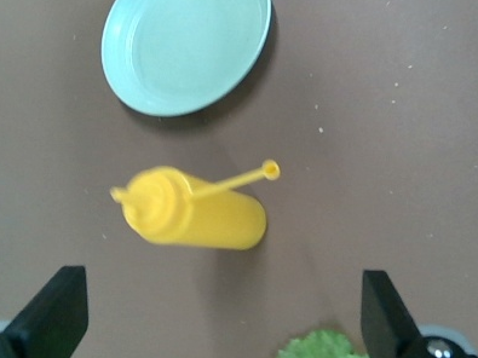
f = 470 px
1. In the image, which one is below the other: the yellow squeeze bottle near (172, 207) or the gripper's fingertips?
The gripper's fingertips.
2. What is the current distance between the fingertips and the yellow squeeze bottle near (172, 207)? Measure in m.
0.128 meters.
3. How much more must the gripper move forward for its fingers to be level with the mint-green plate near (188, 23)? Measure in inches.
14.2 inches.
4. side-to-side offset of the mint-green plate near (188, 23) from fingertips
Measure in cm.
Left by 6.3 centimeters.
